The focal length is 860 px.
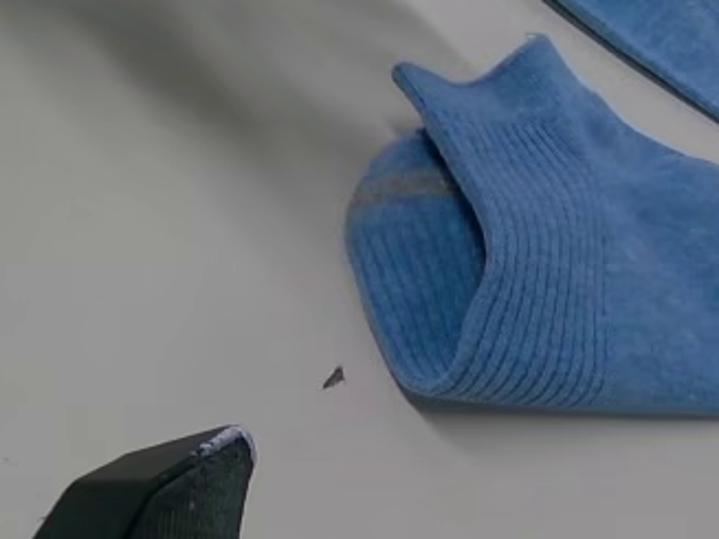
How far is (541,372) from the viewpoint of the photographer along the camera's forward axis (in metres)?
0.190

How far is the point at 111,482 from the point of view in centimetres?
7.8

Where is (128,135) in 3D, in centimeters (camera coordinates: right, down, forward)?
(-5.7, -3.3, 23.2)

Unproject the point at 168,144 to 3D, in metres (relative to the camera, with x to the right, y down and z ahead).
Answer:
(-0.048, -0.031, 0.233)

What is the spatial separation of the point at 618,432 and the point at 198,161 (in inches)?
4.93

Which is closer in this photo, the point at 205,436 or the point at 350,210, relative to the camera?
the point at 205,436

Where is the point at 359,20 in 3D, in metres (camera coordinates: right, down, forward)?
(0.001, -0.077, 0.282)

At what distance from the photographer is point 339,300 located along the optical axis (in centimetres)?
20.9

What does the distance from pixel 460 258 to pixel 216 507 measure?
12.5 cm

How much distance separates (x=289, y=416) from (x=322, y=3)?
0.150 metres

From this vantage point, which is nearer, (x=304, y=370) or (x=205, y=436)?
(x=205, y=436)

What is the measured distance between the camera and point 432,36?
0.938 ft

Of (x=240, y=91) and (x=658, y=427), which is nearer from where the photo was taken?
(x=658, y=427)

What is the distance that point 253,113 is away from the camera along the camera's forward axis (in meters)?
0.246

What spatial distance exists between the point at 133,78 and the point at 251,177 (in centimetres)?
4.5

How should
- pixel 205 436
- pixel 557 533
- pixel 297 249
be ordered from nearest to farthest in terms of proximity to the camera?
pixel 205 436
pixel 557 533
pixel 297 249

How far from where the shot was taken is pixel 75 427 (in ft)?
0.578

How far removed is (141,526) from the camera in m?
0.072

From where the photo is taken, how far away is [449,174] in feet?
0.724

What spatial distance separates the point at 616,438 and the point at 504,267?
0.049 meters

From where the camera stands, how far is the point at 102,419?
7.03 inches

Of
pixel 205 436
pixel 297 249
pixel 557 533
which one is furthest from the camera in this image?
pixel 297 249

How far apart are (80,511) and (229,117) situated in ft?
0.590
